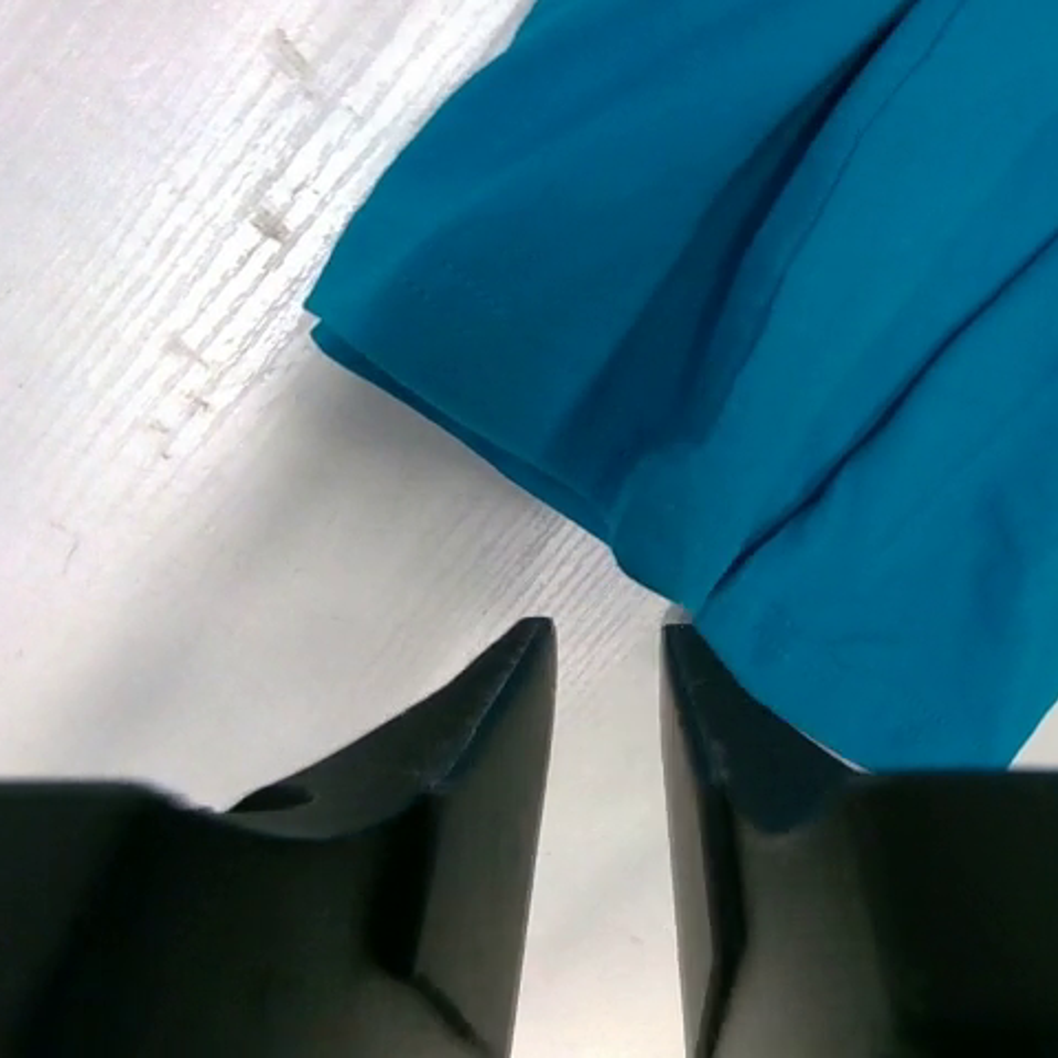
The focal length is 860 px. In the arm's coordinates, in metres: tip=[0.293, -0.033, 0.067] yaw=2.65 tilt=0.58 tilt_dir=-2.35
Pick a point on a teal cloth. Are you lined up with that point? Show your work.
Teal cloth: at (909, 325)
Going straight down, the gripper lands at: (573, 544)
Offset right in the picture ≈ 0.073 m
Offset up in the picture ≈ 0.049 m
Picture right, in the arm's axes = (cos(yaw), sin(yaw)) = (cos(2.65), sin(2.65)) = (-0.882, 0.472)
Picture up, in the arm's axes = (-sin(yaw), cos(yaw)) = (-0.472, -0.882)
Move = offset right * picture right + offset up * picture up = 0.073 * (-0.882, 0.472) + 0.049 * (-0.472, -0.882) = (-0.088, -0.009) m
New position = tip + move = (0.293, -0.033) + (-0.088, -0.009) = (0.205, -0.042) m
Length of the move = sqrt((-0.088)^2 + (-0.009)^2) = 0.088 m
Lined up (within 0.02 m)? 0.088 >= 0.02, so no
